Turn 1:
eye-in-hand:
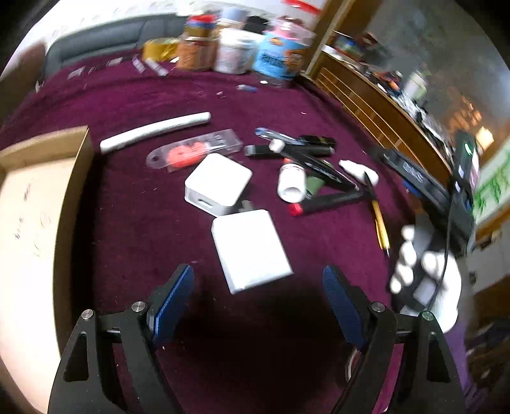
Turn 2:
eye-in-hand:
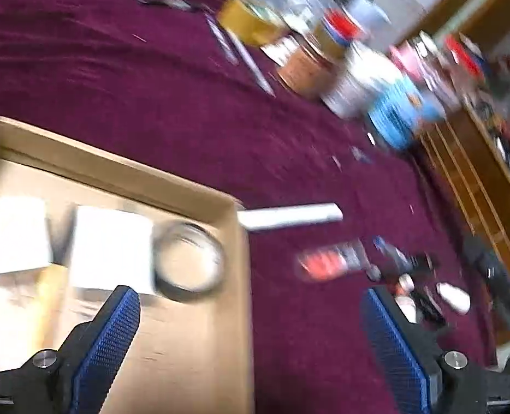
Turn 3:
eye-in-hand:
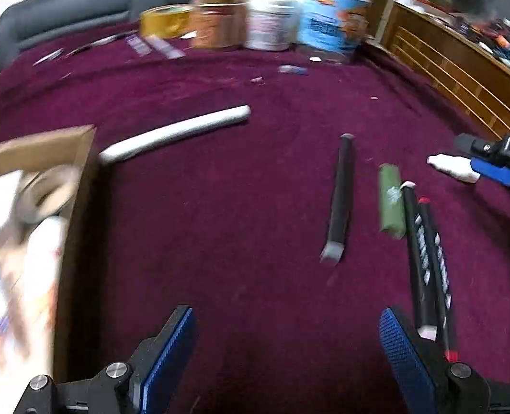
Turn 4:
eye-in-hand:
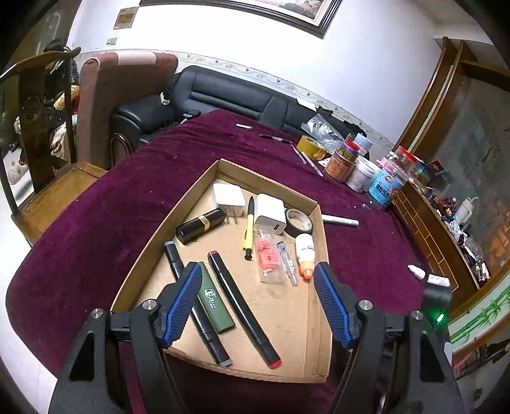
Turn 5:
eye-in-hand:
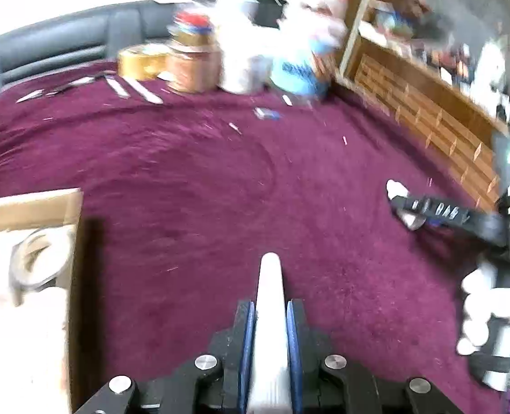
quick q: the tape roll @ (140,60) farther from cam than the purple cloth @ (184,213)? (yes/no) Yes.
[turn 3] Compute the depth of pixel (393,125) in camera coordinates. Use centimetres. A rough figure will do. 33 centimetres.
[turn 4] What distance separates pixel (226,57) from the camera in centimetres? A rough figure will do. 127 centimetres.
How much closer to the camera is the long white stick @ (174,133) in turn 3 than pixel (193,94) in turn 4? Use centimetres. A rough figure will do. 101 centimetres.
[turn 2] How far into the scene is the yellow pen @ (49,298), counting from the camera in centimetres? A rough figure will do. 17 centimetres.
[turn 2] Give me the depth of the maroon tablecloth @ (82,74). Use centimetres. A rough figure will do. 28 centimetres.
